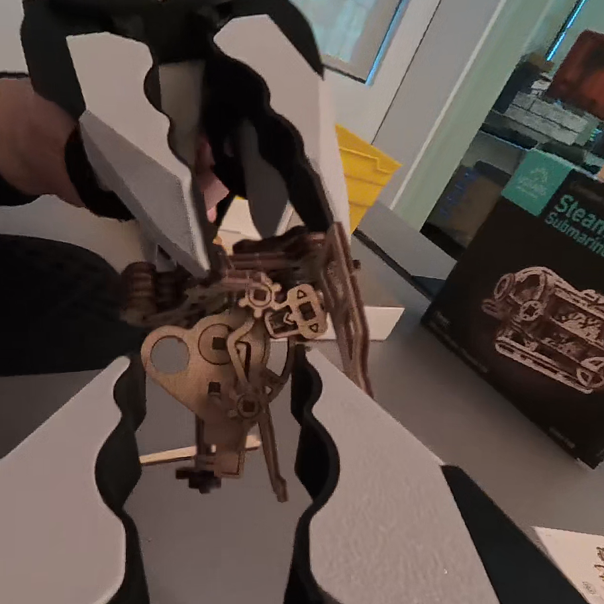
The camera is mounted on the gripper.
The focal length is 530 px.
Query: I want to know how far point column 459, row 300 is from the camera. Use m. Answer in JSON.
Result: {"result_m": 0.529}
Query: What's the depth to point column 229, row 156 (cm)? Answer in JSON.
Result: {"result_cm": 21.5}
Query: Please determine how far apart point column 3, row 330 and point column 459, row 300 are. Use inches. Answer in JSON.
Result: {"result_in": 15.7}
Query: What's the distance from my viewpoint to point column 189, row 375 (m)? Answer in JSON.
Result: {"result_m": 0.139}
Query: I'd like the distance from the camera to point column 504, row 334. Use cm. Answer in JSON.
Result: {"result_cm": 49.5}
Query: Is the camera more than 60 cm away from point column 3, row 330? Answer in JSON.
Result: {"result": false}
